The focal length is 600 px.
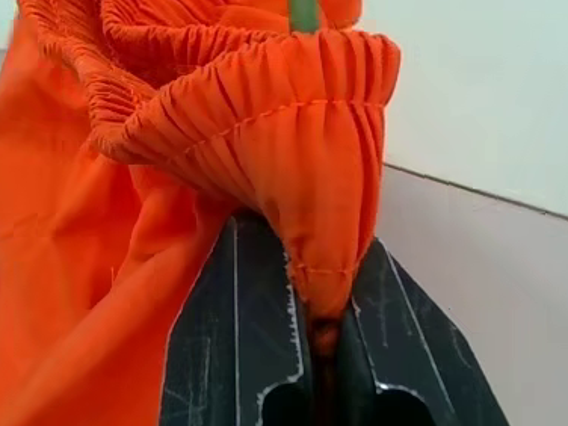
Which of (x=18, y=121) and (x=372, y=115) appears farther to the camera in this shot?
(x=18, y=121)

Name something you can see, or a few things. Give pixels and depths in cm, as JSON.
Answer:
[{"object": "gathered waistband", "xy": [227, 83], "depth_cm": 6.7}]

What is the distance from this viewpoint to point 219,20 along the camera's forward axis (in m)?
0.122

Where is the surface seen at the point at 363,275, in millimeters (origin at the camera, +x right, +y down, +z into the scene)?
(9, 7, 69)

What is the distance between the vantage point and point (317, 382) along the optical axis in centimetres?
6.9

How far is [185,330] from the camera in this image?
2.47 inches

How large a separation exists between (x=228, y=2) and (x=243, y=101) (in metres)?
0.064

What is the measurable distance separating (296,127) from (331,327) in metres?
0.023

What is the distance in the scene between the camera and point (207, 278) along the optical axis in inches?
2.61

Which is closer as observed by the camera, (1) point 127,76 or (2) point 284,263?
(2) point 284,263

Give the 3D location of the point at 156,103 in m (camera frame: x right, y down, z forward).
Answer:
(-0.016, -0.013, 0.072)

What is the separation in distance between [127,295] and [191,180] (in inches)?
1.14

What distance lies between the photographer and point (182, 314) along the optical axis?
0.211ft

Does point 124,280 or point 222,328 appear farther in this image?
point 124,280

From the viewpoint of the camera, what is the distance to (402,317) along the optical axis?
0.066 metres

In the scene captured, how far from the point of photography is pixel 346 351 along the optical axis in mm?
65

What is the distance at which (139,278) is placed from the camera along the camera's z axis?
0.322ft

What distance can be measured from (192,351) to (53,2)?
0.090m
